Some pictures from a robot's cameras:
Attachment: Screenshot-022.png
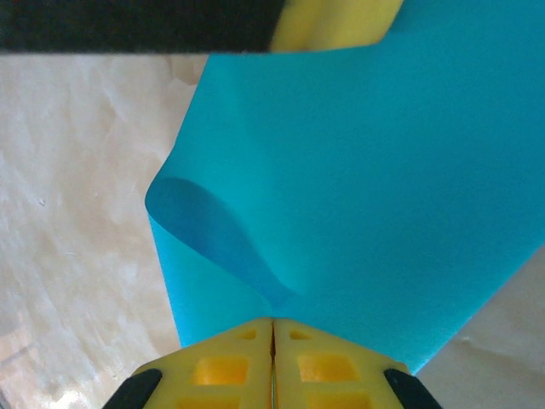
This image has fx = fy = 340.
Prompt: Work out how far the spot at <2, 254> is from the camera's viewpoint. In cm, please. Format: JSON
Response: {"result_cm": 20.5}

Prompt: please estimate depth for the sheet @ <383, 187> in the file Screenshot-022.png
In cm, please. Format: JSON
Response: {"result_cm": 8.2}

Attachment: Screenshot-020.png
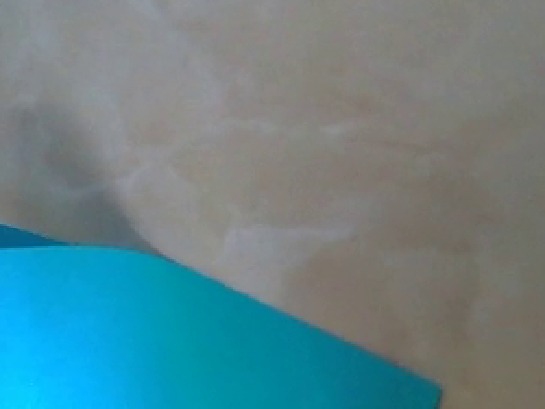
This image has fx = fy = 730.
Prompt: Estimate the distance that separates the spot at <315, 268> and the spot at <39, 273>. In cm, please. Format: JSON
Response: {"result_cm": 4.6}

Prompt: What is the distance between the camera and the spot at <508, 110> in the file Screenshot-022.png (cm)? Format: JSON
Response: {"result_cm": 6.7}

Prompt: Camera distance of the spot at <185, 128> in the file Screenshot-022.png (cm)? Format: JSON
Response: {"result_cm": 11.0}

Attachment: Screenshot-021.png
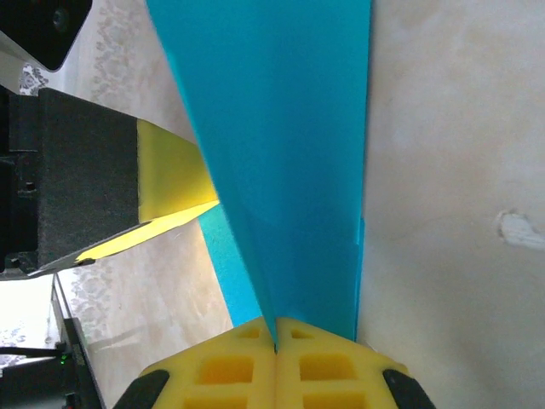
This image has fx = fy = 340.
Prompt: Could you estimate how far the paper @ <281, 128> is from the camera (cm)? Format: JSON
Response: {"result_cm": 8.8}

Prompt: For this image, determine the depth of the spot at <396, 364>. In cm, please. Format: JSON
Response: {"result_cm": 6.6}

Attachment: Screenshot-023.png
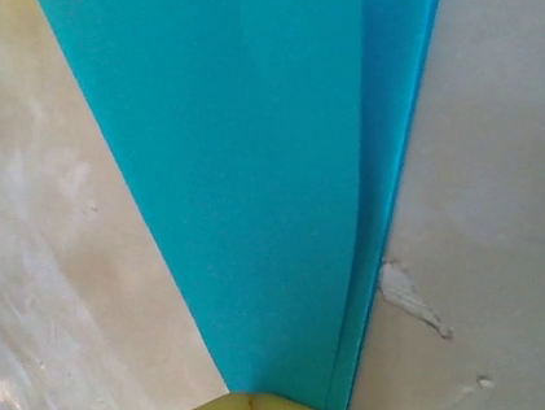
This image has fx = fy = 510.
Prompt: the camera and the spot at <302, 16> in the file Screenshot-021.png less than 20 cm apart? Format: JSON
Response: {"result": true}

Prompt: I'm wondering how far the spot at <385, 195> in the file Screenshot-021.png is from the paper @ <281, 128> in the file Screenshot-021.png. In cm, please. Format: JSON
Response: {"result_cm": 3.2}

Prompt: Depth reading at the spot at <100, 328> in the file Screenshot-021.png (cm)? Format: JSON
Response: {"result_cm": 30.3}

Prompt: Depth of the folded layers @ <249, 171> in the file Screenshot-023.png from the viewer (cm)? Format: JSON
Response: {"result_cm": 8.1}

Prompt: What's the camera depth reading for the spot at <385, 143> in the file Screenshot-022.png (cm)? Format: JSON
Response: {"result_cm": 8.0}

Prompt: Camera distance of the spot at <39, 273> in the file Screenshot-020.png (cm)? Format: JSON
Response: {"result_cm": 11.4}

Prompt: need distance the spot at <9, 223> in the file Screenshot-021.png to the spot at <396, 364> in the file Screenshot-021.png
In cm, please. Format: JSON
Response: {"result_cm": 12.5}

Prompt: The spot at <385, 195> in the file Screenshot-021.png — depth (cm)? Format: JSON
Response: {"result_cm": 8.2}

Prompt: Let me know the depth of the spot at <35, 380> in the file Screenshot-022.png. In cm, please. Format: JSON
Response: {"result_cm": 20.9}

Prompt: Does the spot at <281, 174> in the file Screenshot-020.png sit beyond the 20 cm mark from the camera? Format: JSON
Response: {"result": false}

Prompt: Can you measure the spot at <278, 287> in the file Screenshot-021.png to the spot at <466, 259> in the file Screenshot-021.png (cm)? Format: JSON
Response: {"result_cm": 4.4}

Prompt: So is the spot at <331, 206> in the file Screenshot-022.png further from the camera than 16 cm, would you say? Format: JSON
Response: {"result": false}

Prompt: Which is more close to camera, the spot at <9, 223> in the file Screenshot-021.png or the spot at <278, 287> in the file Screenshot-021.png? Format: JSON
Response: {"result": "spot at <278, 287> in the file Screenshot-021.png"}

